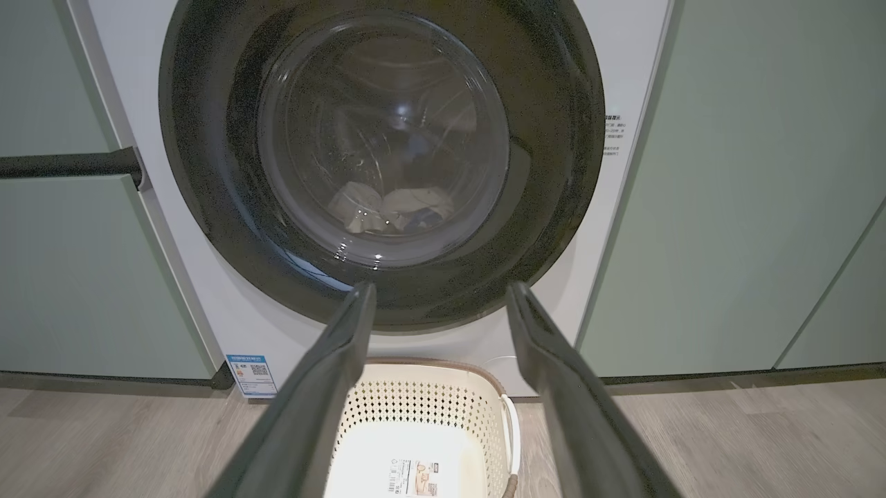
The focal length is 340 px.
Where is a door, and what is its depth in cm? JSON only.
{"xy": [207, 173], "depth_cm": 37.7}
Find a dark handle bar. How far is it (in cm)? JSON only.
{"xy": [69, 164], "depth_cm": 40.1}
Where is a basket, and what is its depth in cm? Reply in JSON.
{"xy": [423, 415], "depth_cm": 60.2}
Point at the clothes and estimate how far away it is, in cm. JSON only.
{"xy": [390, 207], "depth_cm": 46.5}
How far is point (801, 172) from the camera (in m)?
0.420
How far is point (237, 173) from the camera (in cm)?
39.4
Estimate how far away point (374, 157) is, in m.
0.431
